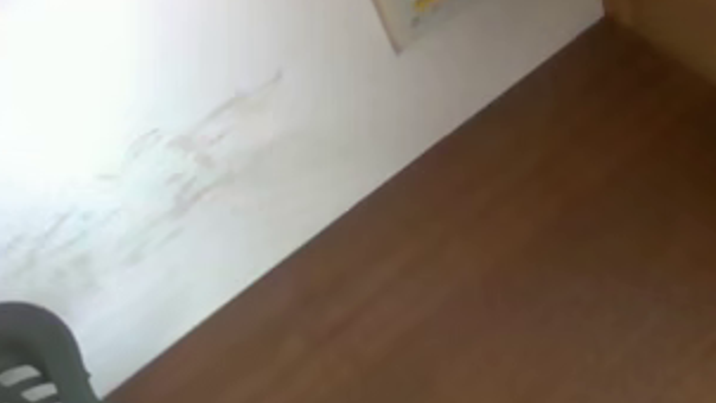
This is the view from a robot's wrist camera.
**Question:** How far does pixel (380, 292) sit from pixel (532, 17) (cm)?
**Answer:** About 30.0 cm

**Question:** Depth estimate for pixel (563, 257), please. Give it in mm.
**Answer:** About 659 mm

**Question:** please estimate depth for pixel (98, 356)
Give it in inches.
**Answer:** About 27.8 in

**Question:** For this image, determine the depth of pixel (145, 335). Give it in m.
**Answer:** About 0.727 m

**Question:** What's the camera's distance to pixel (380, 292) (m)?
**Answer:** About 0.702 m

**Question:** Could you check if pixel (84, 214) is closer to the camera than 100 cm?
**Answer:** Yes

